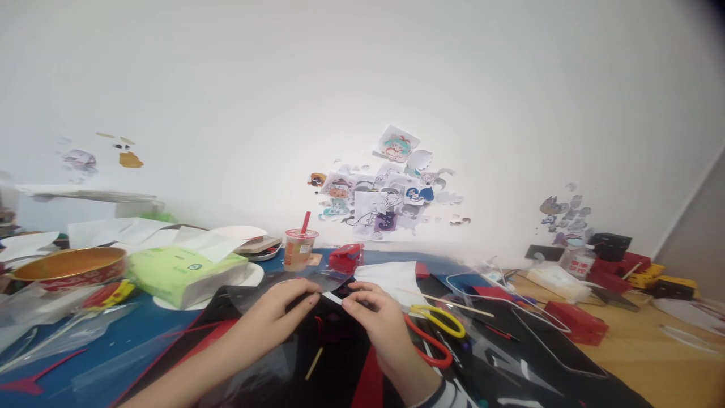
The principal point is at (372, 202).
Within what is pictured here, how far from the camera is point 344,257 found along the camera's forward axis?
55.9 centimetres

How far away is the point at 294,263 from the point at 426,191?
52.8cm

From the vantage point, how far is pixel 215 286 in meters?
0.35

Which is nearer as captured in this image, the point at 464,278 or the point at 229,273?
the point at 229,273

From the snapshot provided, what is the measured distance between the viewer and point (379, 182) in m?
0.66

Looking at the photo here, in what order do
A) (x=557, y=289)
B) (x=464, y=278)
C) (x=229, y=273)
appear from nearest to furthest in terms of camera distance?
(x=229, y=273)
(x=464, y=278)
(x=557, y=289)

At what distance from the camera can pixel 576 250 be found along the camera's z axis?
837 millimetres

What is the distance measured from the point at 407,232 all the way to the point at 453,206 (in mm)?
231

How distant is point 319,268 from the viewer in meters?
0.54

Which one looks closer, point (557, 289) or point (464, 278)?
point (464, 278)

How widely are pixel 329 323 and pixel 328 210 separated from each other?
1.533 ft

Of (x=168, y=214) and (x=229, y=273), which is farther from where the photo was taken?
(x=168, y=214)

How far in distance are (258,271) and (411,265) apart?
0.39m

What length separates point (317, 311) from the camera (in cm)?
24.3

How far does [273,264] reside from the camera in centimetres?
50.2

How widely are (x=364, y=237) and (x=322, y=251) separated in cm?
16.6

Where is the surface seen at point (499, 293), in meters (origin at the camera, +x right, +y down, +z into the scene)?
(0.360, 0.342, 0.513)

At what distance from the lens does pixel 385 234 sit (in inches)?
28.11

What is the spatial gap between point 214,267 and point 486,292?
66.2 centimetres

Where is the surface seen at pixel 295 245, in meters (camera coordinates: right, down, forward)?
(-0.206, 0.151, 0.480)

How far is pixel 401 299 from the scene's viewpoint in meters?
0.41

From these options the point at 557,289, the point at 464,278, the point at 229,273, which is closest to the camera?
the point at 229,273

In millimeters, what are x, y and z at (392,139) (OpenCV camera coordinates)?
(67, -294, 626)
